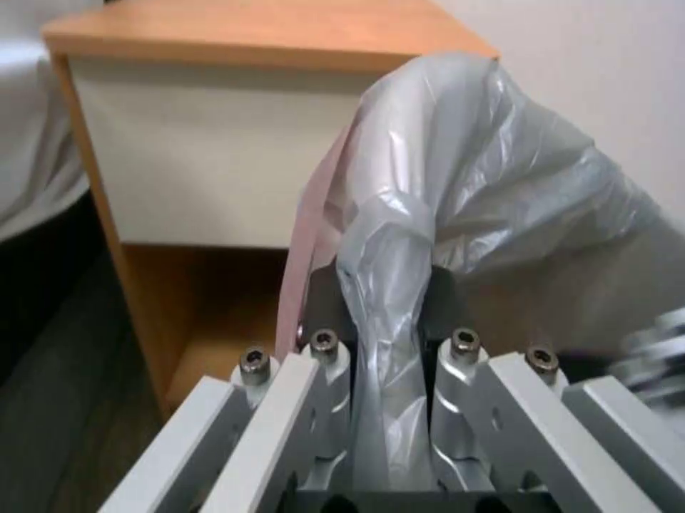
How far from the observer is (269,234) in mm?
376

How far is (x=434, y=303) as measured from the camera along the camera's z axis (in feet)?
0.354

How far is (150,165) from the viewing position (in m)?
0.341

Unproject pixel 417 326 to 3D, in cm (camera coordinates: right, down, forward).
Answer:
(2.2, 1.5, 10.3)

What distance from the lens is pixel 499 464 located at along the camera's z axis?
0.263 ft

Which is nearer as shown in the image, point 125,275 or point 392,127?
point 392,127

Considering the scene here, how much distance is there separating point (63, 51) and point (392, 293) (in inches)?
13.04

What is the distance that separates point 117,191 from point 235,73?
0.162 meters

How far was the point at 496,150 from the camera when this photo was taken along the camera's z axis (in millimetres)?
130

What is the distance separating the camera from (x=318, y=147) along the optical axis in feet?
1.097

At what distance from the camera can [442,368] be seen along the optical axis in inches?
3.60

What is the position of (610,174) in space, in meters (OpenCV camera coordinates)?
(0.107, -0.025, 0.139)

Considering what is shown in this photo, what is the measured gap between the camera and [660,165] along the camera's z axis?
2.339 ft

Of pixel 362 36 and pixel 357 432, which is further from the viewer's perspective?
pixel 362 36

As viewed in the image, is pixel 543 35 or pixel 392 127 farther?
pixel 543 35

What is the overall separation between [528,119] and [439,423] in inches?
3.58

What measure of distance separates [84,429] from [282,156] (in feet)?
1.570
